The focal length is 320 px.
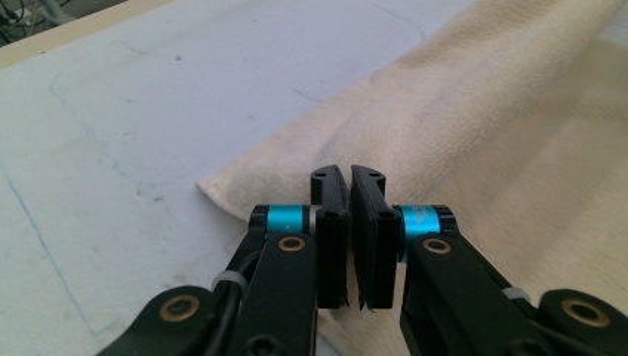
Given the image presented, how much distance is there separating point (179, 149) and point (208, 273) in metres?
0.091

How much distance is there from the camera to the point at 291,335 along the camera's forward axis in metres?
0.048

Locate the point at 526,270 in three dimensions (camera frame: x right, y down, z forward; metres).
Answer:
(0.111, 0.048, 0.167)

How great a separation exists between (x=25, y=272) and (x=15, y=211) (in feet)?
0.145

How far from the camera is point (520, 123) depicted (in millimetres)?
228

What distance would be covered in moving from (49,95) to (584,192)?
1.253 ft

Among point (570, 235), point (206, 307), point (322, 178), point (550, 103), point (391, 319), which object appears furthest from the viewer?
point (550, 103)

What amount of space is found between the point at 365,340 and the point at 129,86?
0.815ft

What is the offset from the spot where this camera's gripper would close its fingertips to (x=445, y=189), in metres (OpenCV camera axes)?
(0.071, -0.001, 0.083)

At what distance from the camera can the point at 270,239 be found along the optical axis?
0.074 meters

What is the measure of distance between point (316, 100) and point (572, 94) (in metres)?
0.198

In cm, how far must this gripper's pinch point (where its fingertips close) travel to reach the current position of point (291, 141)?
10.7

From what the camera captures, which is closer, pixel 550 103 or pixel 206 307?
pixel 206 307

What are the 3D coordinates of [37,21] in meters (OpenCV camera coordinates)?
(-1.259, -0.712, 1.456)

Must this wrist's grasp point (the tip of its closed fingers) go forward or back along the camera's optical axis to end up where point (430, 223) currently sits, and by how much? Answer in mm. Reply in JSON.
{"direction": "back", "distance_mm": 31}

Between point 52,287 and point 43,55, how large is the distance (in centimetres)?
22.5

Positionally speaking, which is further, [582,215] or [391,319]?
[582,215]

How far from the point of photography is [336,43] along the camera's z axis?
286 millimetres

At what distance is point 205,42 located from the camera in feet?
0.947

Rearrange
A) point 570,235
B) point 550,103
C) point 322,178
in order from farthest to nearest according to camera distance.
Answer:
point 550,103 → point 570,235 → point 322,178

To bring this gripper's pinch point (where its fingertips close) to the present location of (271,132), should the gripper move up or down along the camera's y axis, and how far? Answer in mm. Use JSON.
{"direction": "up", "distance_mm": 39}

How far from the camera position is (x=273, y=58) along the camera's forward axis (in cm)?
27.4

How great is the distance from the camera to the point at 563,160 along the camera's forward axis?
0.209 metres

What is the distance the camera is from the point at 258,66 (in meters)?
0.267

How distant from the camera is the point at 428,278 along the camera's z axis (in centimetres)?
6.3

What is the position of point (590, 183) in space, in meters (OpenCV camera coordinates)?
(0.172, 0.003, 0.199)
